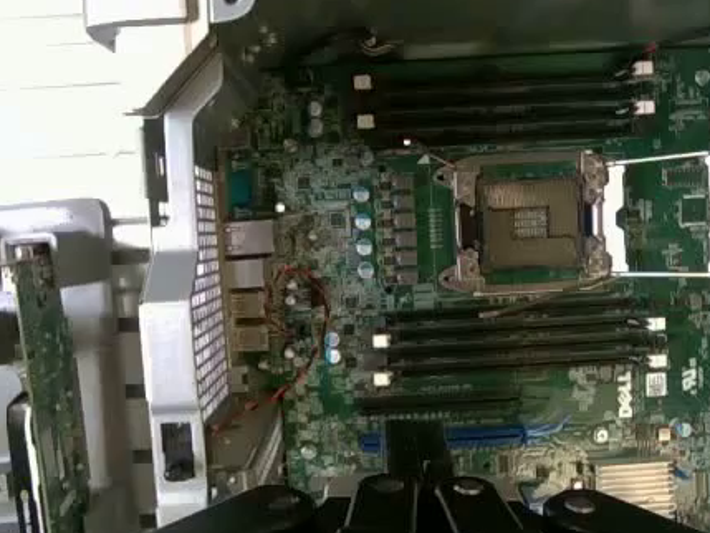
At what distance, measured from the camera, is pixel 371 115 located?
1.121 feet

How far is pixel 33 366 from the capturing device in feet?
0.997

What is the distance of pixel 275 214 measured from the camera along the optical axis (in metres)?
0.355

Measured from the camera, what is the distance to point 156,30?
0.674ft

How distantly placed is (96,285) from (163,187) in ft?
0.593

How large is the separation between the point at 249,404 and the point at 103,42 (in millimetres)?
188

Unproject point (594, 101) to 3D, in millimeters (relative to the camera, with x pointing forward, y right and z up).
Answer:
(348, 129, 88)

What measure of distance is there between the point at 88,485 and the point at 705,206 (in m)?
0.374

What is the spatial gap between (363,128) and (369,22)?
2.20 inches

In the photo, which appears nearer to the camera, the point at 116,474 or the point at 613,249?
the point at 613,249

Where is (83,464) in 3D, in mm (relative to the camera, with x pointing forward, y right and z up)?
(358, -150, -109)

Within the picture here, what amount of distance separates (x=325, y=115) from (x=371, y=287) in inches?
3.80

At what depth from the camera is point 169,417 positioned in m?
0.210

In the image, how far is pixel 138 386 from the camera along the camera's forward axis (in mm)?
382

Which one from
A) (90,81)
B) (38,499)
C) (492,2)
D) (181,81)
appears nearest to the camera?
(181,81)

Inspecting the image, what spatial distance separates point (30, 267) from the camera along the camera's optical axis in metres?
0.311

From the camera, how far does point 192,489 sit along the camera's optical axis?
211 mm

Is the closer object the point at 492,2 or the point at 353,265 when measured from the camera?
the point at 492,2

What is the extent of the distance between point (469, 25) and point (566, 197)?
0.108 m

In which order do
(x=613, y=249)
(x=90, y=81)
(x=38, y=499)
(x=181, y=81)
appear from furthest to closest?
(x=90, y=81)
(x=613, y=249)
(x=38, y=499)
(x=181, y=81)

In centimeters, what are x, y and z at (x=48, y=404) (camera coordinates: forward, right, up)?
(31.5, -14.8, -6.7)

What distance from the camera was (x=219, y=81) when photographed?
21.9cm
